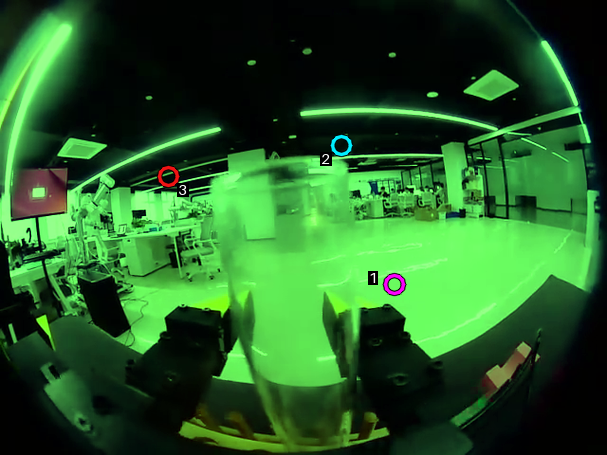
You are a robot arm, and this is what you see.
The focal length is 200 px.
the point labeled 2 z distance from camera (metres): 4.83
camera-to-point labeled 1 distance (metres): 1.94
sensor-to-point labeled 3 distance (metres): 4.84
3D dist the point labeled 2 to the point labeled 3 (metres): 4.85
